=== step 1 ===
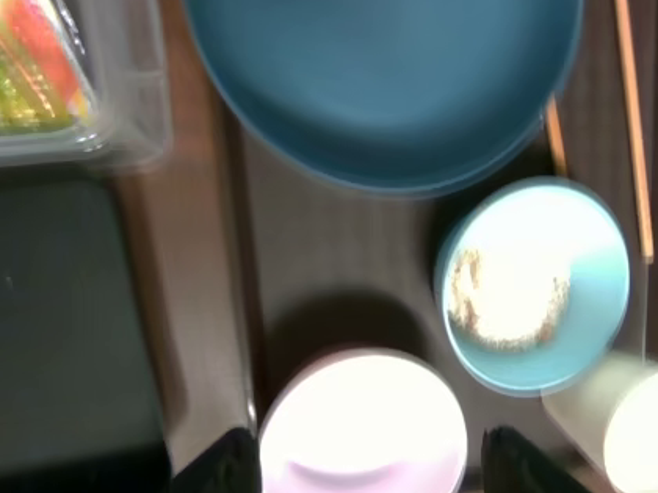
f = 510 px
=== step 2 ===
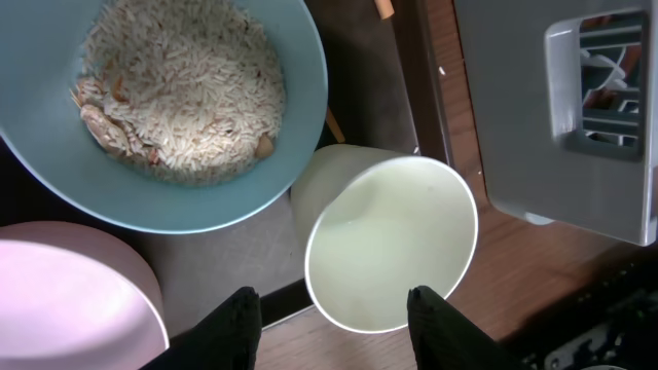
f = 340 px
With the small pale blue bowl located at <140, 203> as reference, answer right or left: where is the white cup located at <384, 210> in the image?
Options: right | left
right
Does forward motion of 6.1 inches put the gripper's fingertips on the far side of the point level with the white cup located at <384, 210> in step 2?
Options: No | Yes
Yes
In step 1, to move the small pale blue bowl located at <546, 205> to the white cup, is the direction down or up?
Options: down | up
down
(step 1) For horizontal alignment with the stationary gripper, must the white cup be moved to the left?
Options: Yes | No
Yes
